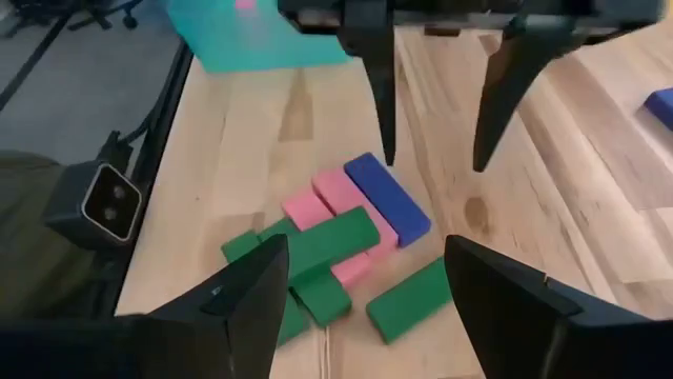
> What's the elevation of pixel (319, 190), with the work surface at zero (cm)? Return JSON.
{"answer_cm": 1.6}
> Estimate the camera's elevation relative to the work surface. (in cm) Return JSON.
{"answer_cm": 21.6}
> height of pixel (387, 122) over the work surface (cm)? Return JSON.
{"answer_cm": 7.9}
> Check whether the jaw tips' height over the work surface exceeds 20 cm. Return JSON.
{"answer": false}
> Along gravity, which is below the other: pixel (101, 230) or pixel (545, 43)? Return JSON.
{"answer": "pixel (101, 230)"}
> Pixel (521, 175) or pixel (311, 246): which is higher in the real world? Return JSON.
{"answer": "pixel (311, 246)"}
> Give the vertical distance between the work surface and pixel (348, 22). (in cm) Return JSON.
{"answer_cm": 12.5}
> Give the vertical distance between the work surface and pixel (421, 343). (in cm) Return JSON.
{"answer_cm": 0.0}
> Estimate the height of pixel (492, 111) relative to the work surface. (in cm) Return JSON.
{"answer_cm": 8.6}
